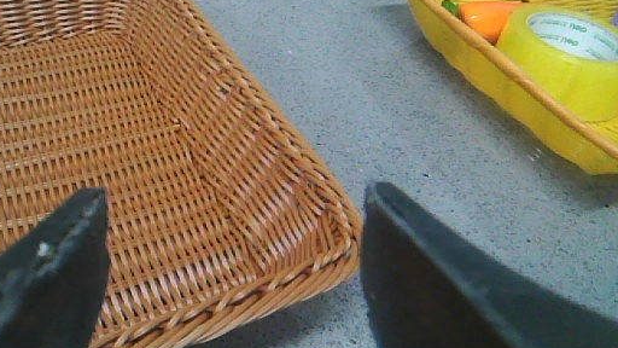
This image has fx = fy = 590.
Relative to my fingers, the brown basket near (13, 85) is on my left.
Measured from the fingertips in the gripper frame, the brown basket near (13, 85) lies 15.0 cm left, 7.5 cm down and 29.8 cm forward.
